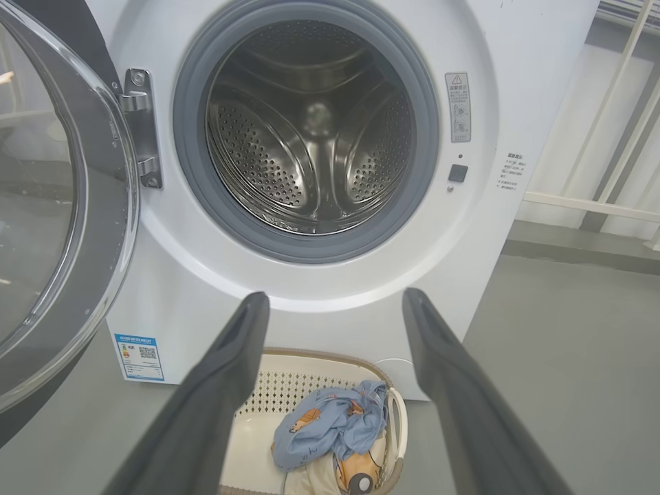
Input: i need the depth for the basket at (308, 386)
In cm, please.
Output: Looking through the camera, the basket at (308, 386) is about 58.5 centimetres away.
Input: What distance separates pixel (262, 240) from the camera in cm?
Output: From the lens, pixel (262, 240) is about 48.2 centimetres away.
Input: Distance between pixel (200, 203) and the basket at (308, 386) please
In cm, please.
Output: A straight line from pixel (200, 203) to the basket at (308, 386) would be 34.9 centimetres long.
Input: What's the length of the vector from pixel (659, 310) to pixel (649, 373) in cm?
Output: The real-world distance between pixel (659, 310) and pixel (649, 373) is approximately 37.6 centimetres.
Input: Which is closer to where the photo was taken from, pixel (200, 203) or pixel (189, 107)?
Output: In the depth comparison of pixel (200, 203) and pixel (189, 107), the closer one is pixel (189, 107).
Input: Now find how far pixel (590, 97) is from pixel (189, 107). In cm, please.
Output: distance from pixel (189, 107) to pixel (590, 97) is roughly 133.0 centimetres
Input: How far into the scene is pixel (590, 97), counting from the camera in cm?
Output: Along the camera's viewing axis, pixel (590, 97) is 110.6 centimetres out.
